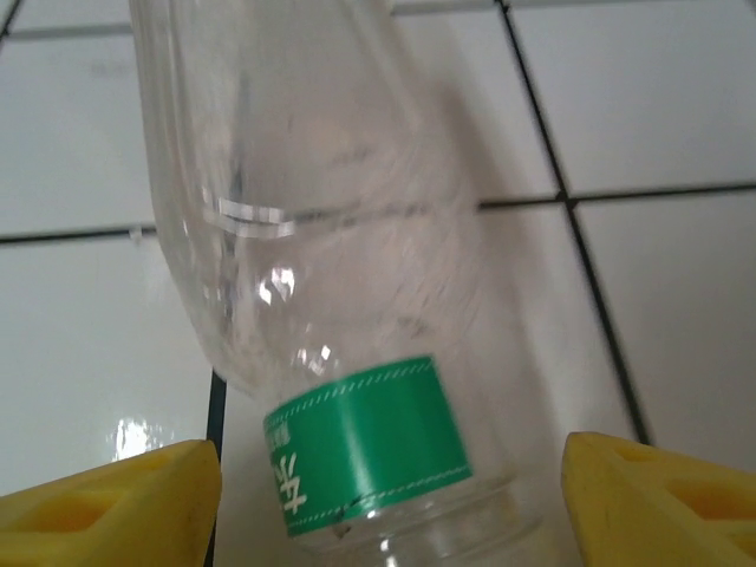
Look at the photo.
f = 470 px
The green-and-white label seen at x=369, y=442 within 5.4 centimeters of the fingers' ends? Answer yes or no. Yes
